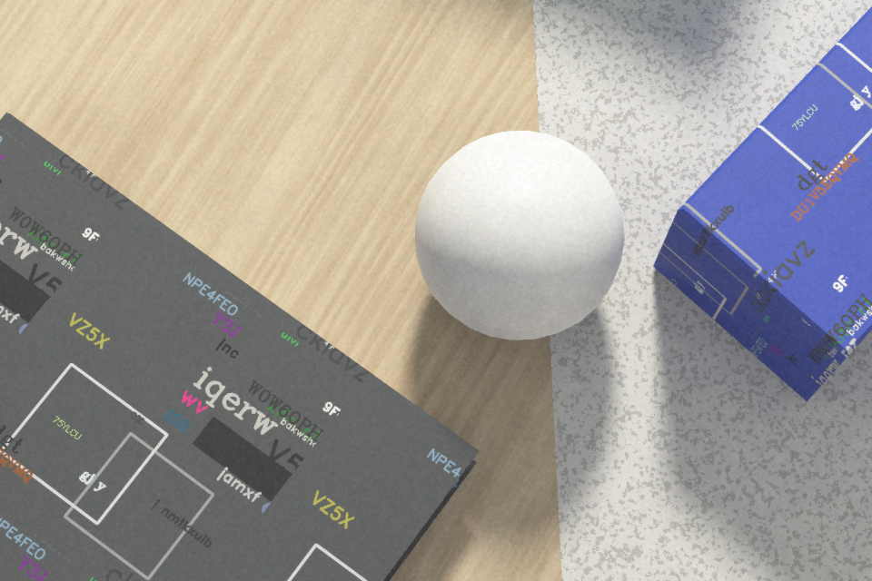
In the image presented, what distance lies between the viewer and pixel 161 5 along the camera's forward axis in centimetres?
44.7

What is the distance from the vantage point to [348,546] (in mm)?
401

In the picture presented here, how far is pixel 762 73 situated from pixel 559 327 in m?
0.084

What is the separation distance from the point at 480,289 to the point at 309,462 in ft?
0.165

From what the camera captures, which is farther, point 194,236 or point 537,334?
point 194,236

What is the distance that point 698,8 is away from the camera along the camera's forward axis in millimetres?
449

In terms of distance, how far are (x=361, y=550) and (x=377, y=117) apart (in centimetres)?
9.8

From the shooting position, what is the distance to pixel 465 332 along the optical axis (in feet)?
1.404

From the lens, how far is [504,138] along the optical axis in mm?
403

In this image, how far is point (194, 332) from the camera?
0.413 m

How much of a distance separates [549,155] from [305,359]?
0.214ft

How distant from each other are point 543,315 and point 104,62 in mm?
118

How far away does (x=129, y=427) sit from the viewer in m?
0.407

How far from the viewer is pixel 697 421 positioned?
1.389 ft

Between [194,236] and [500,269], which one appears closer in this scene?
[500,269]

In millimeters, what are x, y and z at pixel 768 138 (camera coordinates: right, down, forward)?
(66, -30, 398)

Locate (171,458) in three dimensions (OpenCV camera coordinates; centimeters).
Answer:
(-5.3, 3.4, 40.5)

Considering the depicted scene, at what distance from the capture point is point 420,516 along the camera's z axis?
40.3 centimetres

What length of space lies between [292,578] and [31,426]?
62mm

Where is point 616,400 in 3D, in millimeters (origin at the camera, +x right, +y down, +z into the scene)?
(38, 23, 424)
